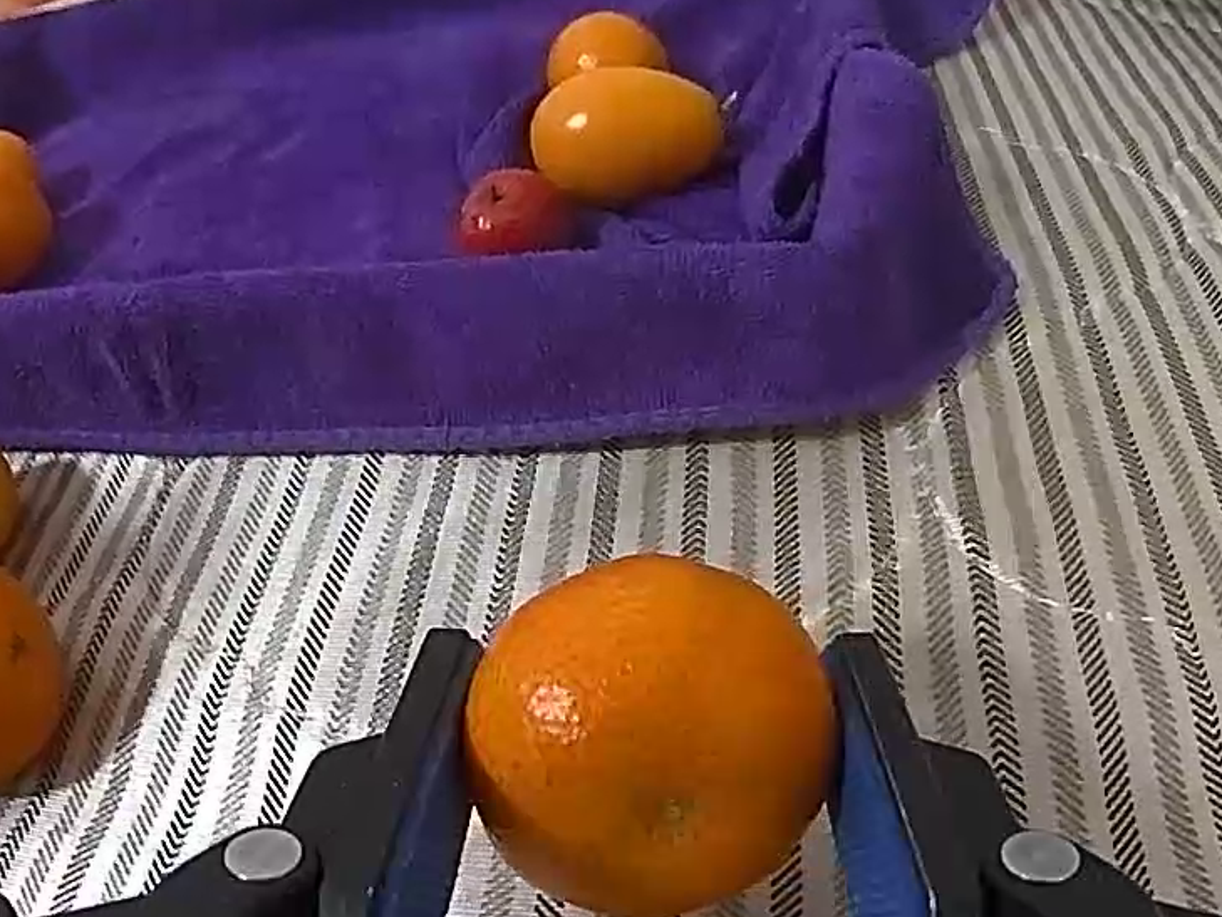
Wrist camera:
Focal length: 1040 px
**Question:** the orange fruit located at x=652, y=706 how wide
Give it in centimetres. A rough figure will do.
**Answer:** It measures about 4 cm.

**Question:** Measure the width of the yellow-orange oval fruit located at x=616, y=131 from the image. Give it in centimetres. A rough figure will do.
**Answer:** Around 4 cm, I'd say.

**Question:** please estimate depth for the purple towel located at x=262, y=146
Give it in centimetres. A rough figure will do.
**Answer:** Roughly 29 cm.

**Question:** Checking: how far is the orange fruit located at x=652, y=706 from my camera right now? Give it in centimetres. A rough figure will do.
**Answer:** Close to 10 cm.

